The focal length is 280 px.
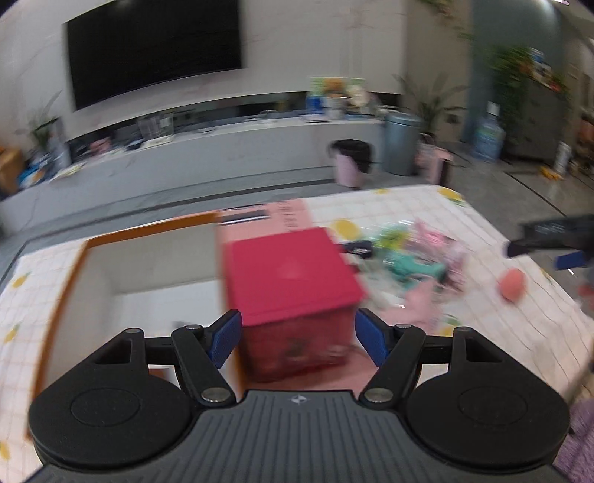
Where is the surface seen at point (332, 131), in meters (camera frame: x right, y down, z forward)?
(0.213, -0.723, 1.618)

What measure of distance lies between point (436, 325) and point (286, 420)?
1.123ft

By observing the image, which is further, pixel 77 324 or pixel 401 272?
pixel 401 272

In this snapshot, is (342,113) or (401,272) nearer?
(401,272)

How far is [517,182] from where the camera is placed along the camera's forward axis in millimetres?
1714

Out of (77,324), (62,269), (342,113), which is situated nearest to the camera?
(77,324)

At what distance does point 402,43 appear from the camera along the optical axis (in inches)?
60.08

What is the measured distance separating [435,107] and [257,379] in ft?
7.01

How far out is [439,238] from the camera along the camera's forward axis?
17.17 inches

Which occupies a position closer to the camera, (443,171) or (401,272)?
(401,272)

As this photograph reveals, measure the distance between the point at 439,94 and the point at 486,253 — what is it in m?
1.98

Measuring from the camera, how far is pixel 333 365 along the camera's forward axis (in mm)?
296

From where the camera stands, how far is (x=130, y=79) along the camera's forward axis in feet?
4.00

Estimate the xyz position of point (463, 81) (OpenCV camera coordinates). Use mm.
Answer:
(1444, -1455, 1778)

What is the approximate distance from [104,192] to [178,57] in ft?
3.14

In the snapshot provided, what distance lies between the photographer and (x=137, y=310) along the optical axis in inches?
13.82

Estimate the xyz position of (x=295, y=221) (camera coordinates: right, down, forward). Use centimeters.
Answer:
(-0.5, -4.9, 52.0)

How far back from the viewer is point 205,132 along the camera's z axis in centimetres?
154.1

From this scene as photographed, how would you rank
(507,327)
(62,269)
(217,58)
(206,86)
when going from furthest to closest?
(206,86) > (217,58) > (62,269) > (507,327)

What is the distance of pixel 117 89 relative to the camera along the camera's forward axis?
122.3 cm

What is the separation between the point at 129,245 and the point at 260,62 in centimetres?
162.6

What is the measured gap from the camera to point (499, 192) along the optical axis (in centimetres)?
155.2

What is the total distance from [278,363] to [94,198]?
5.980 ft
